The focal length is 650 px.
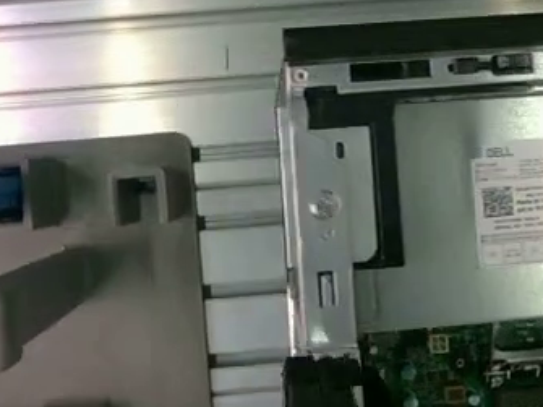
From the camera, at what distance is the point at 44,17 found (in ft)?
1.219

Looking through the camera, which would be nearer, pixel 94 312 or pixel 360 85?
pixel 360 85

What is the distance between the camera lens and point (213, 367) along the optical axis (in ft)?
1.260

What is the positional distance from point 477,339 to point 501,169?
0.568 feet

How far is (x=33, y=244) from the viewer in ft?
1.214

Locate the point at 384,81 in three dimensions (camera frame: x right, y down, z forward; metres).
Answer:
(0.037, -0.040, 0.208)

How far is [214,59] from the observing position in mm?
374

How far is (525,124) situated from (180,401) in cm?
25.4

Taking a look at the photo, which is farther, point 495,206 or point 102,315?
point 102,315

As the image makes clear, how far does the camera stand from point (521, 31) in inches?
8.05

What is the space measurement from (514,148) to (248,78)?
7.54 inches

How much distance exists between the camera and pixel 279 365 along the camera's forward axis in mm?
384

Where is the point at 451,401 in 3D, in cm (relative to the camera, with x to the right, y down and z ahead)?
(9.9, 10.8, 36.4)

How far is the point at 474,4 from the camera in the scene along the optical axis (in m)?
0.374

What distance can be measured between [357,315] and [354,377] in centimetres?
7.3

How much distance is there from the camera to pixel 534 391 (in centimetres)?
36.6

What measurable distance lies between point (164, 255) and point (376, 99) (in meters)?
0.201

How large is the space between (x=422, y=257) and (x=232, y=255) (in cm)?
17.7

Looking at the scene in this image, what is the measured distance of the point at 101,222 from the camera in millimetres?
372

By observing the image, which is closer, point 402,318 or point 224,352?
point 402,318

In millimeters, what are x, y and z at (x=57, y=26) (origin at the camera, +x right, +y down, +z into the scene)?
(-126, -104, 372)
